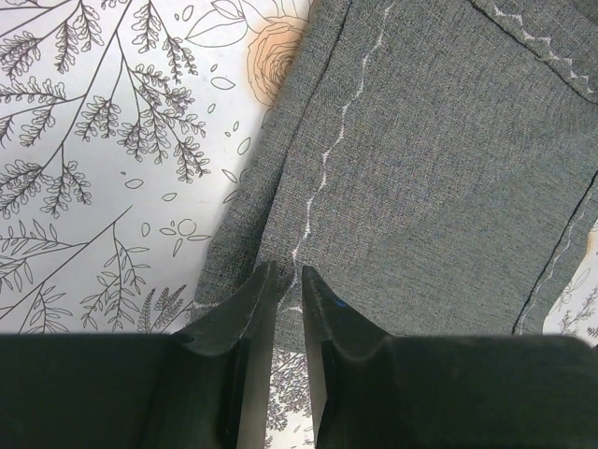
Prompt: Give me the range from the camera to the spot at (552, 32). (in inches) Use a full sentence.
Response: From the viewpoint of this photo, the spot at (552, 32) is 7.5 in away.

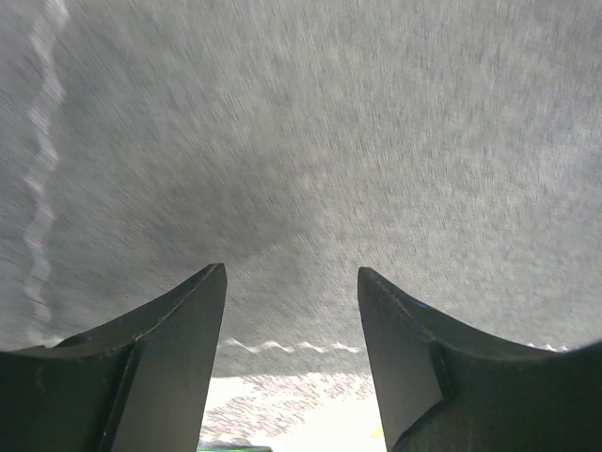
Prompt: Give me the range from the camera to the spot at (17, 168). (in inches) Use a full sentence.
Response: From the viewpoint of this photo, the spot at (17, 168) is 5.0 in away.

